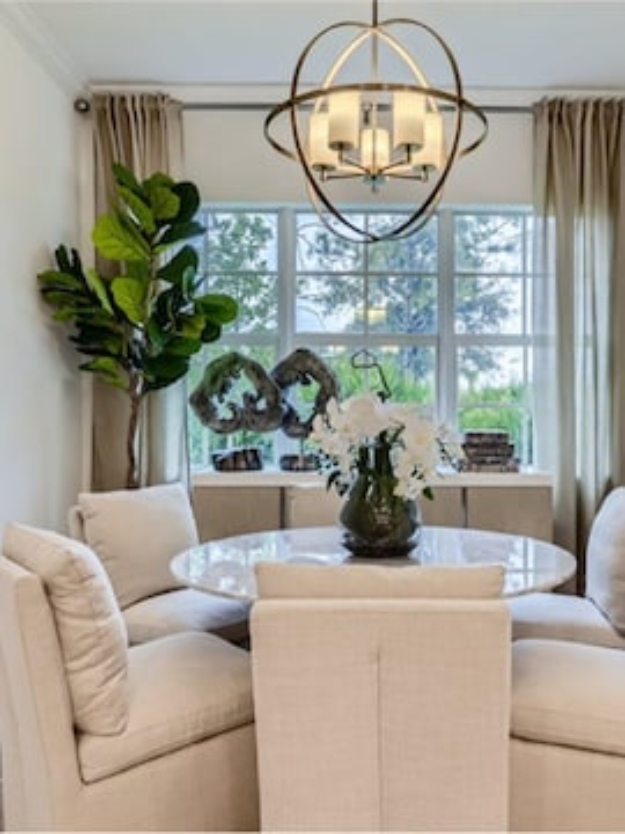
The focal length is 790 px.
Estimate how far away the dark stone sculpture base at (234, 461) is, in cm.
422.1
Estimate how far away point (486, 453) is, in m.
4.22
